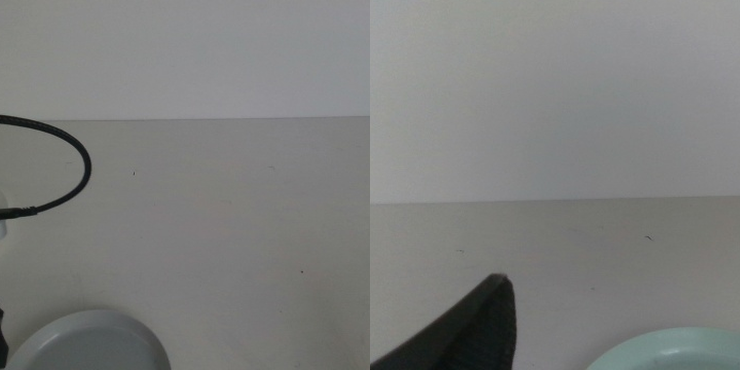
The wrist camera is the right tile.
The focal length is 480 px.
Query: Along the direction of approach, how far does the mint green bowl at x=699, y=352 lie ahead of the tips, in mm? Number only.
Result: 197
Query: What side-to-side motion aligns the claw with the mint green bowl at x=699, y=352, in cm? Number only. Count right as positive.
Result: +5.8
